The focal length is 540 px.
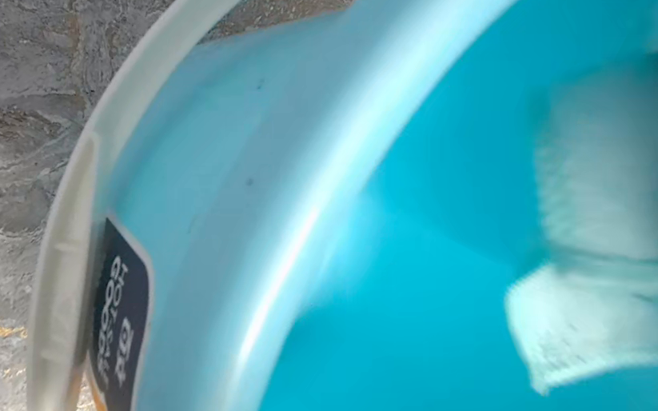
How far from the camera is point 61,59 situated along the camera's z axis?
8.86 inches

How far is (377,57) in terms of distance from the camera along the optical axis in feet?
0.22

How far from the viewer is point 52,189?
223mm

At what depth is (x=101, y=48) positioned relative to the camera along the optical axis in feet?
0.77

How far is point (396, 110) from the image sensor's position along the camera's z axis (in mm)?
69

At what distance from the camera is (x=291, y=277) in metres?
0.07
